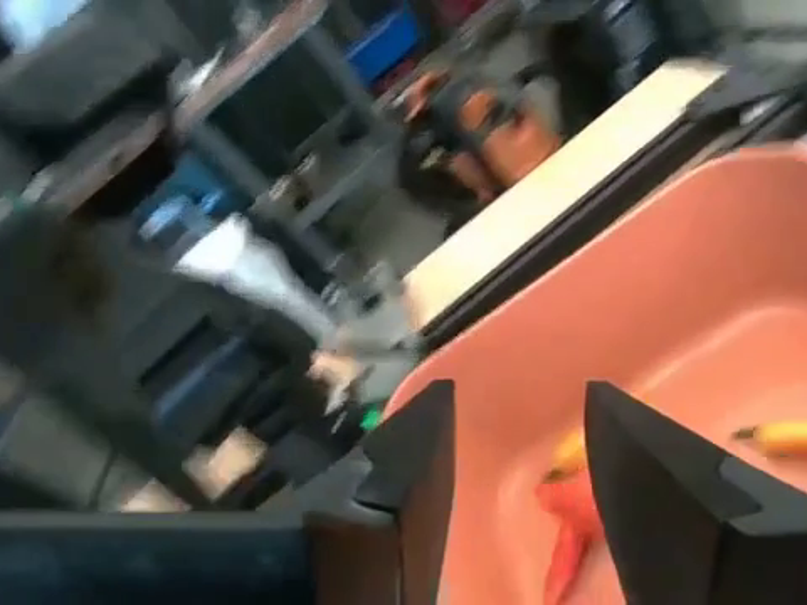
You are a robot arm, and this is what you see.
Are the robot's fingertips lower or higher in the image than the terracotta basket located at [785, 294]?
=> Lower
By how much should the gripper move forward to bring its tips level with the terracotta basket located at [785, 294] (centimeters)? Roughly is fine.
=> 14cm
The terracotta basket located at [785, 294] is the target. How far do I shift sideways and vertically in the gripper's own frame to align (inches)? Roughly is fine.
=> Right by 5in / down by 1in
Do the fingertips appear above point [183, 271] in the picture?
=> No
